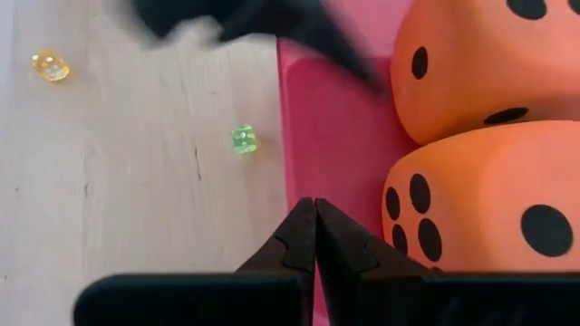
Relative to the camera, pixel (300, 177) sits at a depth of 18.0 centimetres.
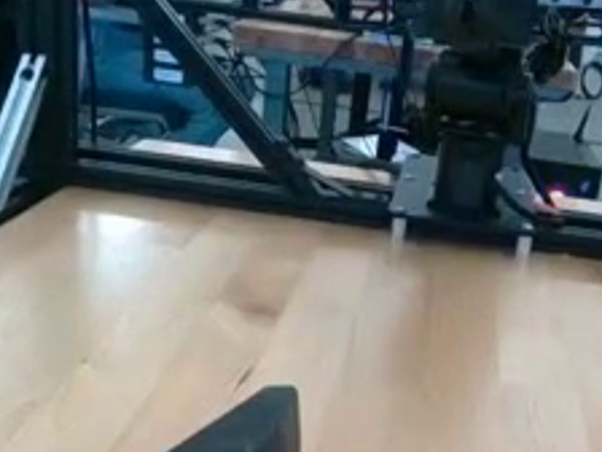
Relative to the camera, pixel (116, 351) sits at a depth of 50.5 centimetres.
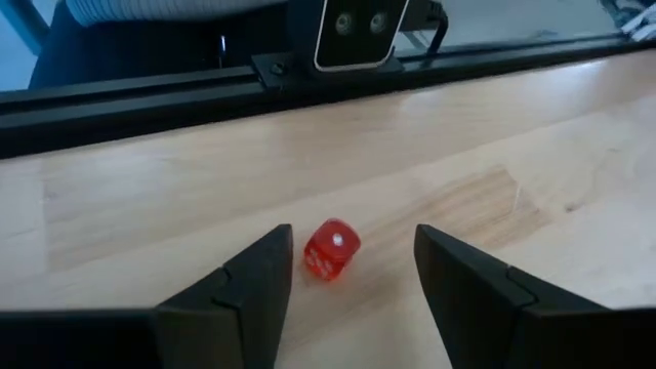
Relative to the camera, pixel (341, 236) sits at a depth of 10.0 centimetres.
